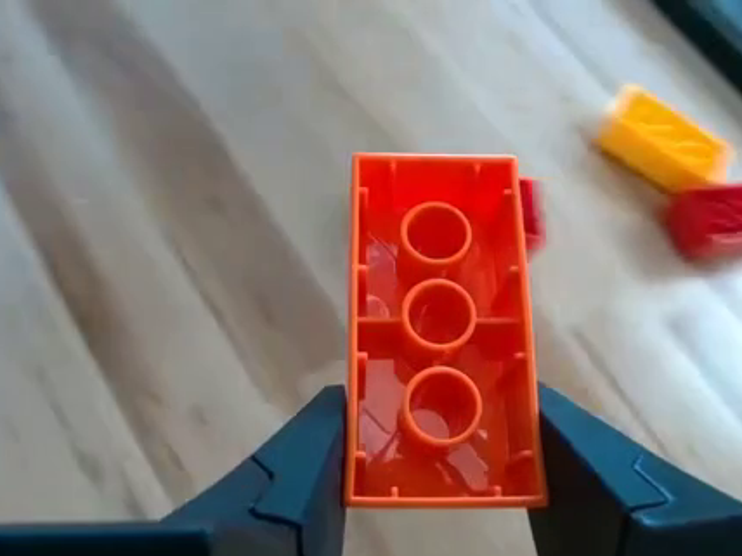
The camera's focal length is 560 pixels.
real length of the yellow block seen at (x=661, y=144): 0.069 m
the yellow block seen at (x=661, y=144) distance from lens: 0.295 m
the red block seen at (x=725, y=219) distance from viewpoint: 0.285 m
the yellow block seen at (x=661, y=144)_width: 0.037 m
